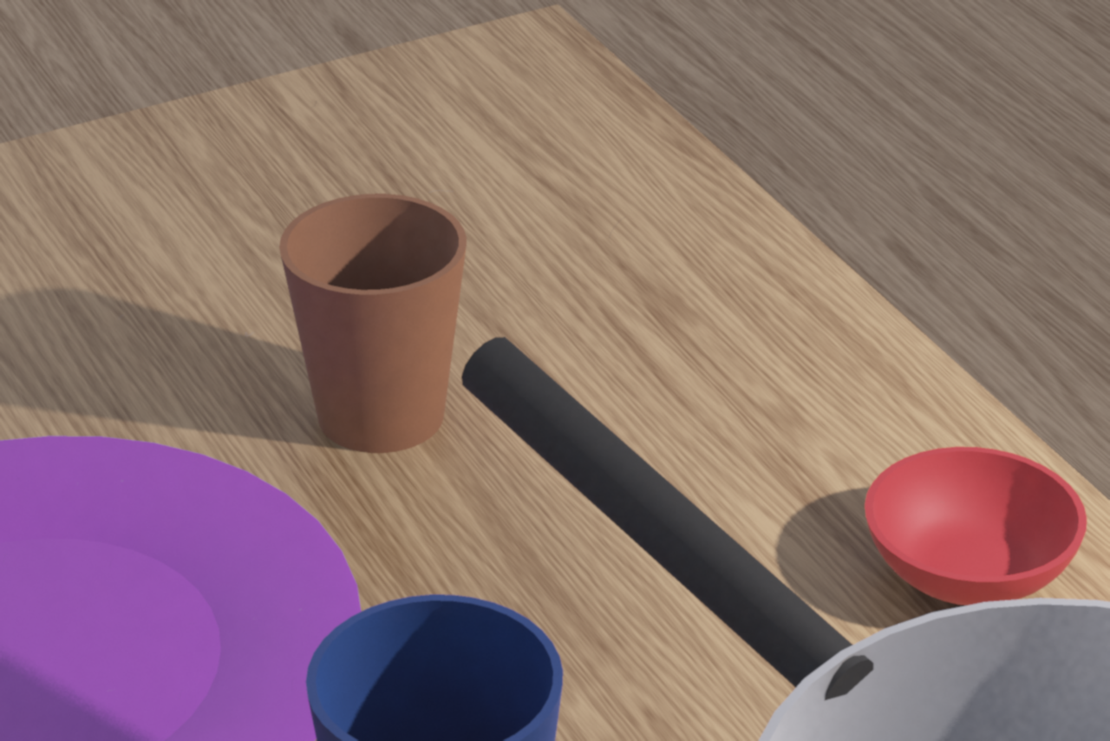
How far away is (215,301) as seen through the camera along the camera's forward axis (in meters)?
1.255

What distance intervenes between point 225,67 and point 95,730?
5.951 ft

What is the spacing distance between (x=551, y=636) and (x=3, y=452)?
233 millimetres

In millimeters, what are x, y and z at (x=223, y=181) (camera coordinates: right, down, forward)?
(-150, -85, 1335)

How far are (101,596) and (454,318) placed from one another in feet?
0.578

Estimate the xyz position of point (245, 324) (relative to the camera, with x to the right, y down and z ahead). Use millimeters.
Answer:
(-130, -19, 1241)

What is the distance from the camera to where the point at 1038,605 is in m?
0.909

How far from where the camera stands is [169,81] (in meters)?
2.765

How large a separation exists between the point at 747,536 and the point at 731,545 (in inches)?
8.05

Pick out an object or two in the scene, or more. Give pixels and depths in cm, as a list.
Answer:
- cup (375, 334): 112.4 cm

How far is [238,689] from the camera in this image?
3.410 ft

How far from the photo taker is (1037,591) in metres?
1.095

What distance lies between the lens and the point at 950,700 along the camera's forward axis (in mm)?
924

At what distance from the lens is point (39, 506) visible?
1125 mm

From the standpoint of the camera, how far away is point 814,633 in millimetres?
895

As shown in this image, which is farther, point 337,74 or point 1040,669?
point 337,74

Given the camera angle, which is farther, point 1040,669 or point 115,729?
point 115,729

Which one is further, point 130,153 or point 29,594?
point 130,153
